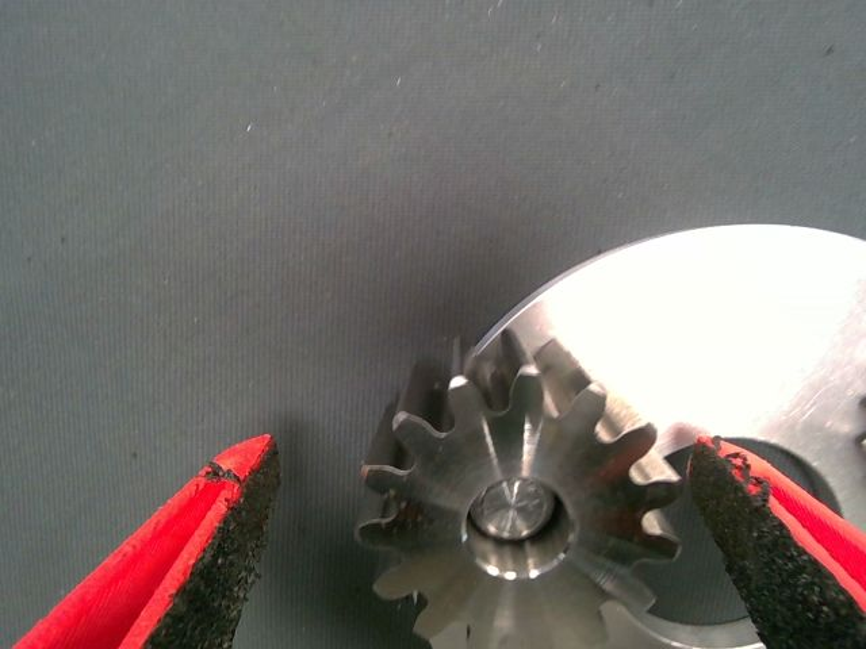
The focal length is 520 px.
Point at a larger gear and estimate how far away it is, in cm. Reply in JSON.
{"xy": [521, 521], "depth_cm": 8.3}
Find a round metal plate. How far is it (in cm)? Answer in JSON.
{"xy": [704, 338], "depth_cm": 10.3}
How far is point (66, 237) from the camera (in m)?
0.11
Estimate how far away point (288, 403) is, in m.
0.12
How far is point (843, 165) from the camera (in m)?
0.10
